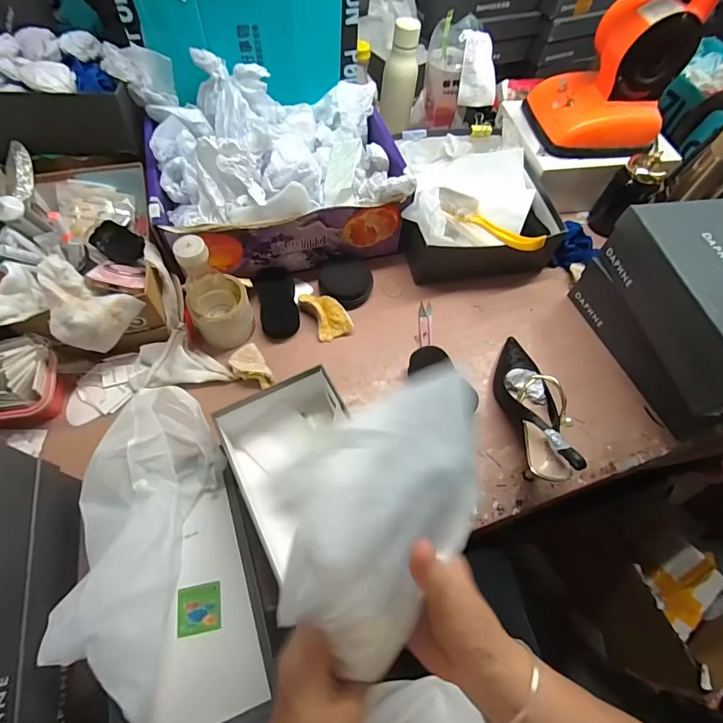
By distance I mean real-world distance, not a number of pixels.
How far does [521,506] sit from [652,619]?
49.1 cm

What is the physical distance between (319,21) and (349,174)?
0.25 meters

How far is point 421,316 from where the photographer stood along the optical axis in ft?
2.31

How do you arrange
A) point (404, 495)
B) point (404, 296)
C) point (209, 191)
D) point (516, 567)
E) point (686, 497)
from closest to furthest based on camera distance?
1. point (404, 495)
2. point (209, 191)
3. point (404, 296)
4. point (686, 497)
5. point (516, 567)

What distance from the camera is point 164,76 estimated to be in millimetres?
644

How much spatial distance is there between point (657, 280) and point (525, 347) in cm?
20.0

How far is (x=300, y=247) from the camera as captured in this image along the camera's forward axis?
679 mm

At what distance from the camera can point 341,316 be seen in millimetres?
669

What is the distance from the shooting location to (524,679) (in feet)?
0.92

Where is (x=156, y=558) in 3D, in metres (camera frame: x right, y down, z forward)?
(-0.234, 0.225, 0.463)

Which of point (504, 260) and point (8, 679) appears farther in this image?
point (504, 260)

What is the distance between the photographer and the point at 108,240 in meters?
0.68

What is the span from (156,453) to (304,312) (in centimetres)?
30.8

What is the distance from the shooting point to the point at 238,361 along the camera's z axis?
0.62m

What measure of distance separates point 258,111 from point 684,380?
0.75 m

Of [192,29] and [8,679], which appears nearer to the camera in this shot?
[8,679]

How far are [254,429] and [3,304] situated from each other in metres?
0.35

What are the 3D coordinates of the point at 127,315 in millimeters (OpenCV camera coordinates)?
(-328, -65, 567)

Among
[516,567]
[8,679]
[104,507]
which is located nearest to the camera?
[8,679]

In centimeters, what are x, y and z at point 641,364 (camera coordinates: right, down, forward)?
(42.7, 0.4, 62.0)

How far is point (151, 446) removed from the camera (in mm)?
505

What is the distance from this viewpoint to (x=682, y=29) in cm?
63.3

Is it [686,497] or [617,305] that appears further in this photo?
[686,497]
